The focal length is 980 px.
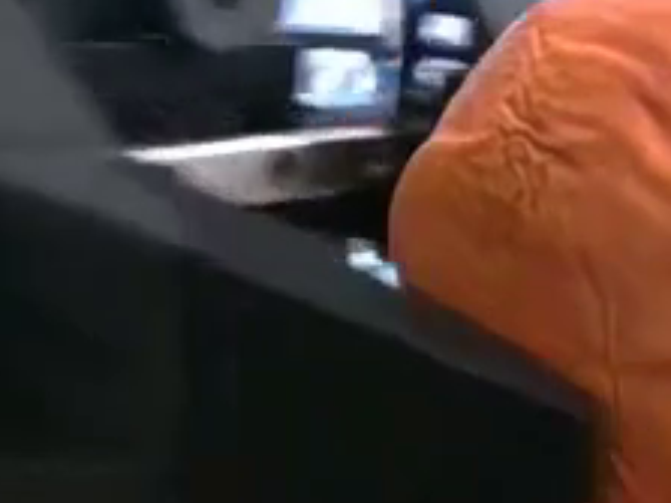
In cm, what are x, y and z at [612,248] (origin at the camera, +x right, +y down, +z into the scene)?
(2.2, 0.0, 7.5)

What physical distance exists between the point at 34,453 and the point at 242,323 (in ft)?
0.080

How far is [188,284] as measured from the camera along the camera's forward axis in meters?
0.083

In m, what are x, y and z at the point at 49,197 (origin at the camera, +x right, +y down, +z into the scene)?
(-0.022, -0.004, 0.086)

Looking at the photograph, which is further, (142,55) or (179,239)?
(142,55)

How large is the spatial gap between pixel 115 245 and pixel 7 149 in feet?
0.042

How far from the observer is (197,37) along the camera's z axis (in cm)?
16.2

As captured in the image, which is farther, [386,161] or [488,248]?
[386,161]

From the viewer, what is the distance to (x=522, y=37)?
0.283ft

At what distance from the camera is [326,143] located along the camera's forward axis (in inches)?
6.64

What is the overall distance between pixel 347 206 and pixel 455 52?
33mm

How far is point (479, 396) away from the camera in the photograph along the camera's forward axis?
76 millimetres

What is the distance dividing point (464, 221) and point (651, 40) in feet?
0.072

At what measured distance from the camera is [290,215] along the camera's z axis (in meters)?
0.164

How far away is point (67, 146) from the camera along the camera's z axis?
9.1 centimetres

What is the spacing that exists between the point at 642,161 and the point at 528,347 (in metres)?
0.019

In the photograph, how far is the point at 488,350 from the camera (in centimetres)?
8.0

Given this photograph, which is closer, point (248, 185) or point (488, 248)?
point (488, 248)

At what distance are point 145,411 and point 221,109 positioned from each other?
0.084 meters

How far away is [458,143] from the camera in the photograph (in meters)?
0.086

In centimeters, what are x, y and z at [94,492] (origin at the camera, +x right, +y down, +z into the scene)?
(-2.0, 2.1, 9.1)
